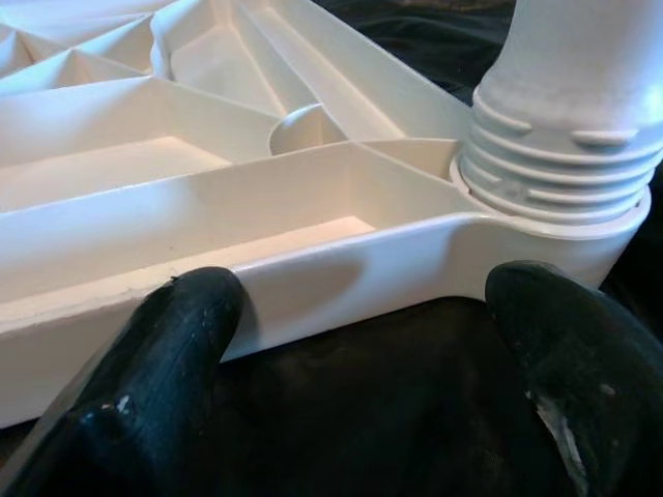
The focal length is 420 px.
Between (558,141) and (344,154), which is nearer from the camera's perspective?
(558,141)

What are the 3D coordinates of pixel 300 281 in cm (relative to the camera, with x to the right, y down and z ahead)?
(-0.7, 0.9, 10.0)

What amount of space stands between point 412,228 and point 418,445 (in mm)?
52

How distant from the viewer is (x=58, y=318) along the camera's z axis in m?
0.08

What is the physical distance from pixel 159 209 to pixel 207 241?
0.063 feet

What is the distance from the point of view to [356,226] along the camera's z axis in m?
0.15

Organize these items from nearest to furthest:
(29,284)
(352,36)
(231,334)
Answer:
(231,334)
(29,284)
(352,36)

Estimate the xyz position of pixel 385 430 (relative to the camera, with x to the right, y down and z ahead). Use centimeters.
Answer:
(1.3, 4.6, 10.3)

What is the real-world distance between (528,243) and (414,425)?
54 millimetres

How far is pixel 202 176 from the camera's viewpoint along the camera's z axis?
0.417 ft

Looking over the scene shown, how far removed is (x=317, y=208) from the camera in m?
0.15

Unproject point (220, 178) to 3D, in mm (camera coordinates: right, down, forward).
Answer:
(-35, -20, 129)

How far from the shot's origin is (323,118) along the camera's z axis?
176 millimetres

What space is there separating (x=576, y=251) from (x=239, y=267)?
0.275ft

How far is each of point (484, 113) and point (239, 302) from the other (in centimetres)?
7.5

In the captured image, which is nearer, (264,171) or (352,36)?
(264,171)

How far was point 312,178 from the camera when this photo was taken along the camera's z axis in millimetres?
141

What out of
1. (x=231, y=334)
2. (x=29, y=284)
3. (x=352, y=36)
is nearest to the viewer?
(x=231, y=334)

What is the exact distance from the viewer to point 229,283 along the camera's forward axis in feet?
0.29

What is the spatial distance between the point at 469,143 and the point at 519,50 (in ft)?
0.08

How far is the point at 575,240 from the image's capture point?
103mm

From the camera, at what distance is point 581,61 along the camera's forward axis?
8.6 cm

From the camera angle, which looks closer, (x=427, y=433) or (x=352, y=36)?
(x=427, y=433)
